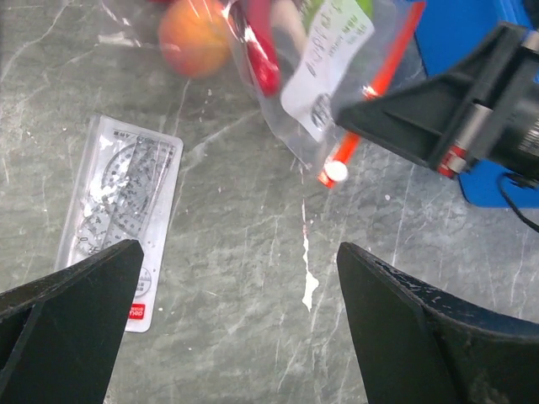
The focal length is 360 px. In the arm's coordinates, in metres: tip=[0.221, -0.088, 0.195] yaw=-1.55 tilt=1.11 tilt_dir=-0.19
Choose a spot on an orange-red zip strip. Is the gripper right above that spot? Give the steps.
Orange-red zip strip: pixel (381, 84)
Spot straight below the gripper: (161, 258)
Error right in the image ≈ 0.140 m
Error up in the image ≈ 0.134 m
Image right, in the arm's axes = (cos(yaw), sin(yaw)) = (cos(-1.55), sin(-1.55)) = (0.021, -1.000)
Image up, in the arm's axes = (-sin(yaw), cos(yaw)) = (1.000, 0.021)
Move = error right * image right + error up * image up = 0.140 * (0.021, -1.000) + 0.134 * (1.000, 0.021) = (0.137, -0.137) m
New position = tip + move = (0.221, -0.088) + (0.137, -0.137) = (0.358, -0.225) m
Length of the move = sqrt(0.137^2 + (-0.137)^2) = 0.194 m
Lined up (within 0.02 m)? 0.194 >= 0.02, so no
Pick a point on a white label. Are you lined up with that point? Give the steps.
White label: pixel (326, 59)
Spot straight below the gripper: (161, 258)
Error right in the image ≈ 0.091 m
Error up in the image ≈ 0.144 m
Image right, in the arm's axes = (cos(yaw), sin(yaw)) = (cos(-1.55), sin(-1.55)) = (0.021, -1.000)
Image up, in the arm's axes = (-sin(yaw), cos(yaw)) = (1.000, 0.021)
Move = error right * image right + error up * image up = 0.091 * (0.021, -1.000) + 0.144 * (1.000, 0.021) = (0.146, -0.088) m
New position = tip + move = (0.221, -0.088) + (0.146, -0.088) = (0.367, -0.176) m
Length of the move = sqrt(0.146^2 + (-0.088)^2) = 0.170 m
Lined up (within 0.02 m)? 0.170 >= 0.02, so no
